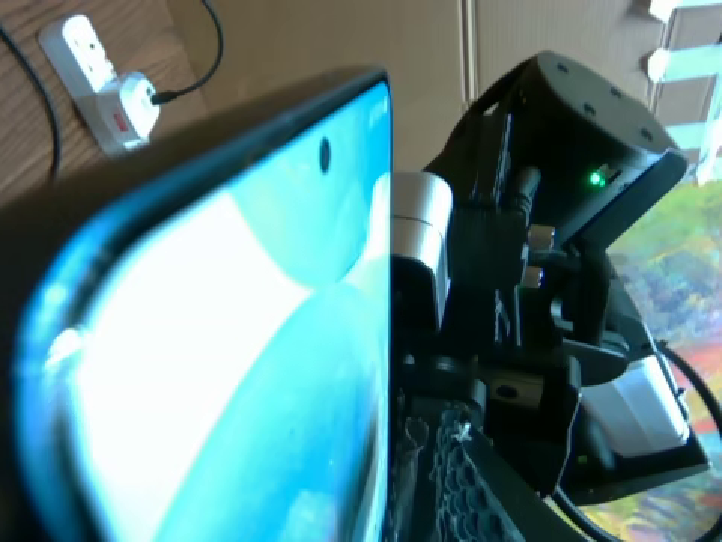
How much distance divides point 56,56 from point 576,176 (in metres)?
0.430

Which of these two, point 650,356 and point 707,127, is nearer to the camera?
point 650,356

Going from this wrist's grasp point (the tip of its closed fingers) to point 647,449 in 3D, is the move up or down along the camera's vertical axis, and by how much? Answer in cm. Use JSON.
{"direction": "down", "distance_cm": 6.9}

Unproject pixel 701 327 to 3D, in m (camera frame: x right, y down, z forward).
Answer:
(0.824, 0.137, 1.218)

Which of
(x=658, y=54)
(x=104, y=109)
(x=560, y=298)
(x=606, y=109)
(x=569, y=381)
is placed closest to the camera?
(x=569, y=381)

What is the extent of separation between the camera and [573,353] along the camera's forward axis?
0.751 feet

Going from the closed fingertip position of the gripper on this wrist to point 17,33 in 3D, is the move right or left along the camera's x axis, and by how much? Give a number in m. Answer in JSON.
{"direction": "left", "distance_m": 0.265}

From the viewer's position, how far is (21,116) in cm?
35.7

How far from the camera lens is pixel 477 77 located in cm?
79.6

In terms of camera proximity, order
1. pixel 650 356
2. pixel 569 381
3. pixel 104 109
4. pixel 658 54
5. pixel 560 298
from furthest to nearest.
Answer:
pixel 658 54
pixel 104 109
pixel 650 356
pixel 560 298
pixel 569 381

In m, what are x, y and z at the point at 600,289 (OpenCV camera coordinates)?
(0.110, 0.009, 0.230)

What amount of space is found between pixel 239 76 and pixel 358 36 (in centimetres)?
19.7

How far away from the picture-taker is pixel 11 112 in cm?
34.8

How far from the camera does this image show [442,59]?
2.536ft

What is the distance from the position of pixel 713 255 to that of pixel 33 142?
4.065 feet

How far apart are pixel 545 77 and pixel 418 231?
10.8cm

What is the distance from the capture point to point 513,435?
162 millimetres

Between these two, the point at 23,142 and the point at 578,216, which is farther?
the point at 23,142

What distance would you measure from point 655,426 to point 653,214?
85.2cm

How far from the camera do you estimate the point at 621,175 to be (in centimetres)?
18.2

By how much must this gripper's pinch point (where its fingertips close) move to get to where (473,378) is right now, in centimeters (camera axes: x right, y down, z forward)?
(4.1, -0.1, 5.9)

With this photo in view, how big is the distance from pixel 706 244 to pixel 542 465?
3.679 ft

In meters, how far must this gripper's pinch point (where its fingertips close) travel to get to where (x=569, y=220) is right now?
0.141

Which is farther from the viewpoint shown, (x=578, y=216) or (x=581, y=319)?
(x=581, y=319)

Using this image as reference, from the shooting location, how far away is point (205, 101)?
0.793 m

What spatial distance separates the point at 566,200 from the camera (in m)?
0.186

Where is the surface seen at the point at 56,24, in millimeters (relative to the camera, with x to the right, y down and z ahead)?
(-262, -211, 403)
